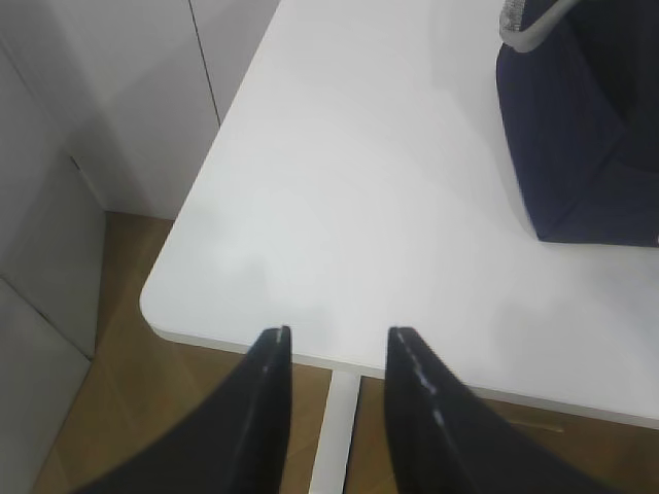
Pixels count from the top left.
To bring the tool in line with the bag at 583,134, nudge it right.
The axial distance from the jaws to the bag at 583,134 is 21.6 centimeters.
